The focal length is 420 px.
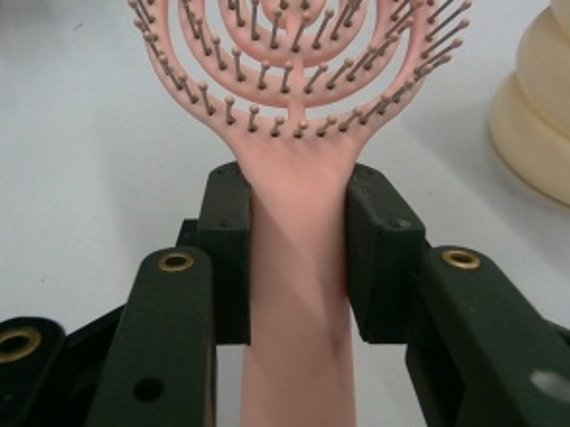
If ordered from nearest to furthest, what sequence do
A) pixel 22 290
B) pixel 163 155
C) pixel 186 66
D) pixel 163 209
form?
1. pixel 22 290
2. pixel 163 209
3. pixel 163 155
4. pixel 186 66

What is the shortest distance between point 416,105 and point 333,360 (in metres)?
0.193

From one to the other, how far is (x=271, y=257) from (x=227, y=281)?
19mm

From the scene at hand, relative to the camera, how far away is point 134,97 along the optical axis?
0.834ft

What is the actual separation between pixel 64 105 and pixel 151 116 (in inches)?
2.28

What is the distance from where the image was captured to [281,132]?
0.326ft

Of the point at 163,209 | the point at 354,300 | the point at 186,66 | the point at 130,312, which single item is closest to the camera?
the point at 130,312

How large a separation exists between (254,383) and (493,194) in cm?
16.3

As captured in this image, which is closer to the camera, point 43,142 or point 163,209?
point 163,209

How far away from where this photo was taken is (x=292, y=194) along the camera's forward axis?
0.098 m

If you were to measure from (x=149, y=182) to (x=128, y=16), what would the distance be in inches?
7.00

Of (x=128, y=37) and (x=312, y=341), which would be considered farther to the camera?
(x=128, y=37)

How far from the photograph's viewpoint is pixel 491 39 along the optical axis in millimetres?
296

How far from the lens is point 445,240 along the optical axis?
7.56 inches

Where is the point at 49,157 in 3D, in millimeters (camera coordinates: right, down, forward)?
(-129, -31, 222)

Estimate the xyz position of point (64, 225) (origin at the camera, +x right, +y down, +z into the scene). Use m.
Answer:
(-0.106, 0.006, 0.194)

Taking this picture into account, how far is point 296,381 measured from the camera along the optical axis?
0.317ft

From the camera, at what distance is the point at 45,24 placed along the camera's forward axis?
306mm

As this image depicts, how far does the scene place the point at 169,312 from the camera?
0.062m

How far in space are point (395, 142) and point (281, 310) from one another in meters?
0.160

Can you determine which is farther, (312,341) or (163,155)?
(163,155)

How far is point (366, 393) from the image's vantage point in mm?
152

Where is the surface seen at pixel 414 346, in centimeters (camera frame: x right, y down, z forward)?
(2.4, 2.5, 8.0)
